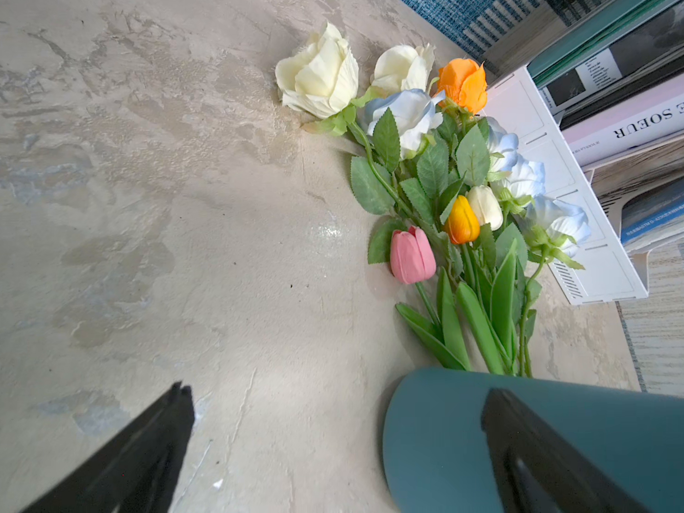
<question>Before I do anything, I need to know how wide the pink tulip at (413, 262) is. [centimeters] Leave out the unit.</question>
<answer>3.5</answer>
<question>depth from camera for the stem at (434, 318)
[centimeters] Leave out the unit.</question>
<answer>26.4</answer>
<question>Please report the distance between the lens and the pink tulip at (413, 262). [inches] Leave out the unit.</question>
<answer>9.8</answer>
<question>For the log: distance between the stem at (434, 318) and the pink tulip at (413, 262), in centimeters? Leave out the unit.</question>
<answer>5.3</answer>
